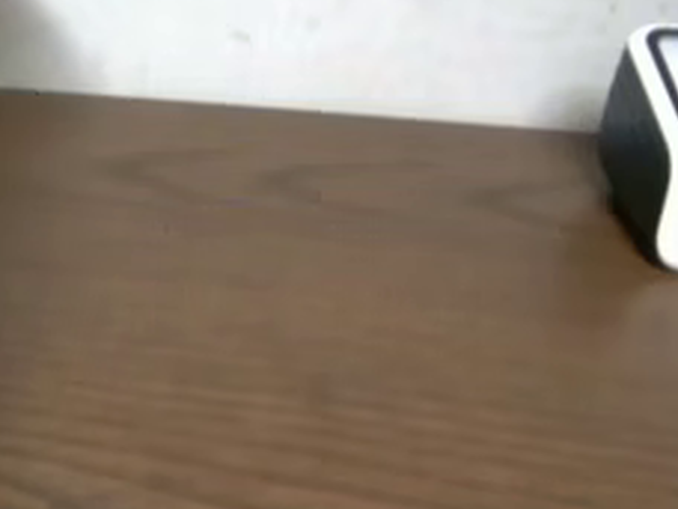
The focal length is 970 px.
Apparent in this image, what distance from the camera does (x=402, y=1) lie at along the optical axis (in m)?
0.595

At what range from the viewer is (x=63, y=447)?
33.3 centimetres

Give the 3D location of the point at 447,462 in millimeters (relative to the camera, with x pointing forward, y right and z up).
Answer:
(366, 37, -76)

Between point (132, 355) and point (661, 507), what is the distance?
0.200m

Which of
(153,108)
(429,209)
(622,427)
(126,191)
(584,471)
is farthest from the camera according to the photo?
(153,108)

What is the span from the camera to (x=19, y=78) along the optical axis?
589 millimetres

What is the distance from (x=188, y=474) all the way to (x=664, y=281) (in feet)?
0.901

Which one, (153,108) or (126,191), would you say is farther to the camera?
(153,108)

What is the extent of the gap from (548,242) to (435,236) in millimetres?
59

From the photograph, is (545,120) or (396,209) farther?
(545,120)

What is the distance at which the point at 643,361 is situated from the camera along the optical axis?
0.444 meters

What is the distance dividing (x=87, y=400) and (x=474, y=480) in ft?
0.470

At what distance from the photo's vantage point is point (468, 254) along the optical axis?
498 mm

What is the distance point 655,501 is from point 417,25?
1.090 ft

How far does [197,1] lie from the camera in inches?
22.80

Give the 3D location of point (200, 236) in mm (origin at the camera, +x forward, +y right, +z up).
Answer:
(471, -68, 9)

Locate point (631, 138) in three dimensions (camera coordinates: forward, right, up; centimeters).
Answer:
(54.0, 14.7, 6.0)

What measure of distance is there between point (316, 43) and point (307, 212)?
0.144 m

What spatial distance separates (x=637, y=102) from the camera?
530 mm

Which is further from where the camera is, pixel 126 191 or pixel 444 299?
pixel 126 191

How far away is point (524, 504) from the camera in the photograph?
35.4cm

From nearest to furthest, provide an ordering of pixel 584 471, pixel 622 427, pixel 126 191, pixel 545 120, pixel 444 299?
pixel 584 471 → pixel 622 427 → pixel 444 299 → pixel 126 191 → pixel 545 120

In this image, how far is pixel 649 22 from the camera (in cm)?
62.2
